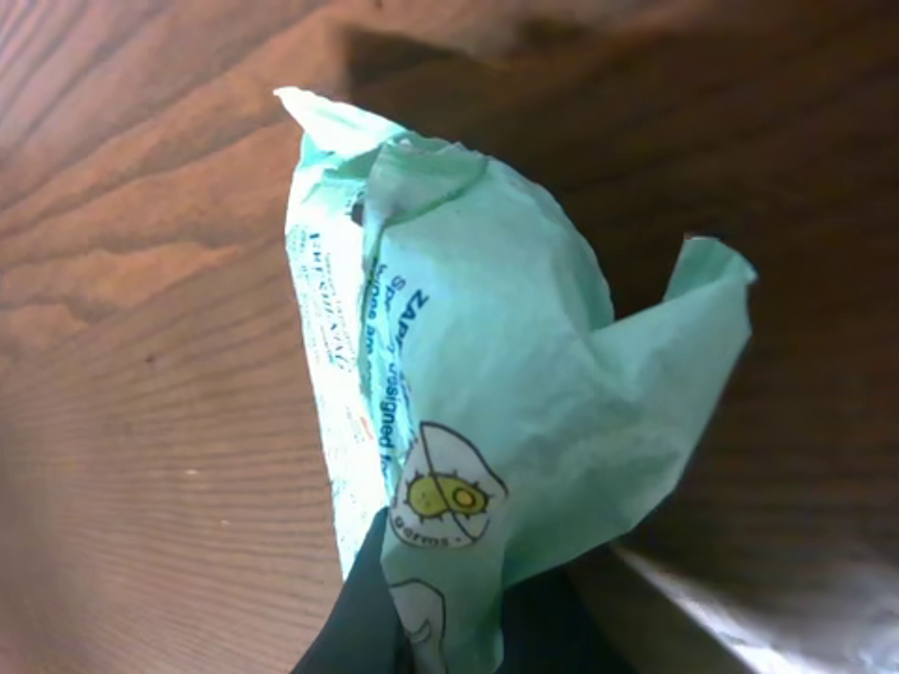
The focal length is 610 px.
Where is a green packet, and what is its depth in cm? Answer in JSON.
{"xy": [515, 410], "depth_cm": 6.3}
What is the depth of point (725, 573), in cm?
8.5
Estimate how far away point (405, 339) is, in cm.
6.6
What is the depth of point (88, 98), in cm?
16.2
